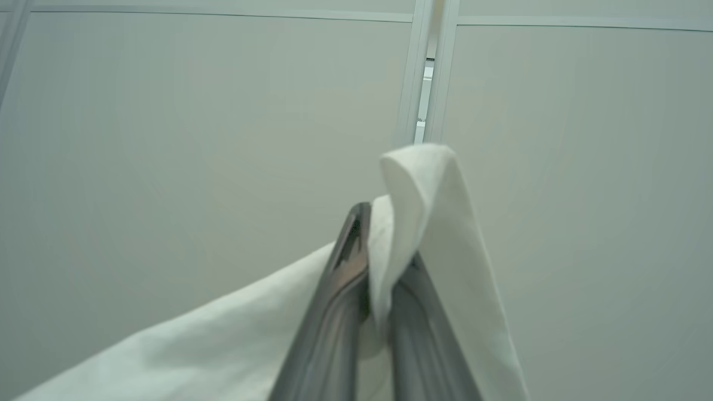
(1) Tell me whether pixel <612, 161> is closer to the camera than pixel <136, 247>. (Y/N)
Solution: Y
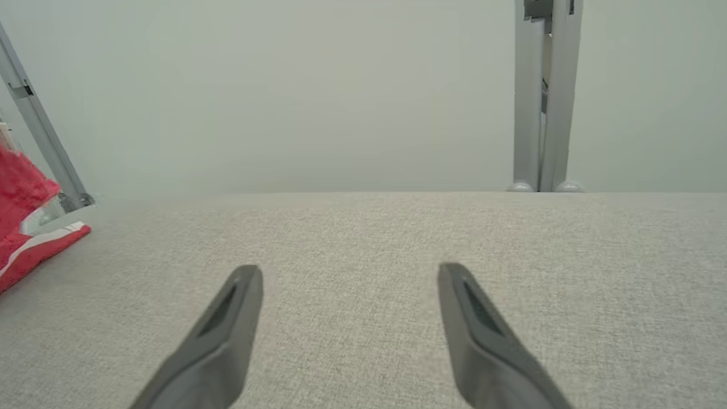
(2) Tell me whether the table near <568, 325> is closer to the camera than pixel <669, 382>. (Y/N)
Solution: N
